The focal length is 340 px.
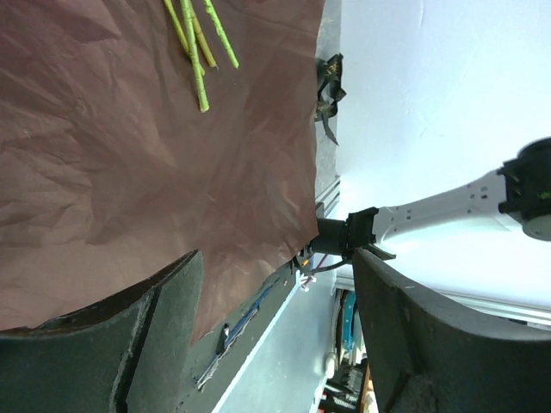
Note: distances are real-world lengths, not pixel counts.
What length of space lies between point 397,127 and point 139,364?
0.80 metres

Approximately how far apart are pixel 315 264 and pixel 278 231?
0.31m

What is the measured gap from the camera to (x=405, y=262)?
33.18 inches

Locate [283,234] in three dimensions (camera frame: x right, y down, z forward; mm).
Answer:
(4, 31, 399)

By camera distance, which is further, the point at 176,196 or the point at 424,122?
the point at 424,122

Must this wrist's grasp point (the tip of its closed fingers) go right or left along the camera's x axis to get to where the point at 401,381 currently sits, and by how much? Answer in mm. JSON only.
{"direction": "right", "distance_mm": 32}

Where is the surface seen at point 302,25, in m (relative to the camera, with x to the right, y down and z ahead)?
(0.026, -0.218, 0.399)

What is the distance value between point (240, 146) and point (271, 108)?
0.07 m

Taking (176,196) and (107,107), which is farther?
(176,196)

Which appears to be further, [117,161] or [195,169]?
[195,169]

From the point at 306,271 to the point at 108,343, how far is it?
0.55 metres

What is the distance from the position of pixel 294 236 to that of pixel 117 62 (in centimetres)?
28.4

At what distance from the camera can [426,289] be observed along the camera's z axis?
0.308 ft

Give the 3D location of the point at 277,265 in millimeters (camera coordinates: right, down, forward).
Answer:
(-3, 63, 374)

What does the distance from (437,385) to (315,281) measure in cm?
62.1

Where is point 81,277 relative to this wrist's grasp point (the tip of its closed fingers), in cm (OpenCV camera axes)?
(-10.7, 1.9, 3.3)

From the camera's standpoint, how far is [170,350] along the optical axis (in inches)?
3.89

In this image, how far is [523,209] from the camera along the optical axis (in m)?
0.34

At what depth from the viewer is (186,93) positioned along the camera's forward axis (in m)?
0.25

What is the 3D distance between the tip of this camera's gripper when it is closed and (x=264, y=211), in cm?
23.6

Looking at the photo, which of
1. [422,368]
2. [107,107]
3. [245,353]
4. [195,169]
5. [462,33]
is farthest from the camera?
[462,33]

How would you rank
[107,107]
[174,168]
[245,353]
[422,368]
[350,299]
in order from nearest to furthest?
[422,368]
[107,107]
[174,168]
[245,353]
[350,299]

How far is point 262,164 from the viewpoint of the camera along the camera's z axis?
376 millimetres

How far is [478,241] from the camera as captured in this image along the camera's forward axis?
2.527 ft

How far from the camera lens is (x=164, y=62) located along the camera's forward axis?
22.5cm

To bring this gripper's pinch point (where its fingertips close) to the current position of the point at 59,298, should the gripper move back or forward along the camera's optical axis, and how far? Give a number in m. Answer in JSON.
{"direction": "forward", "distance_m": 0.022}

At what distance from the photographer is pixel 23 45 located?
0.471 feet
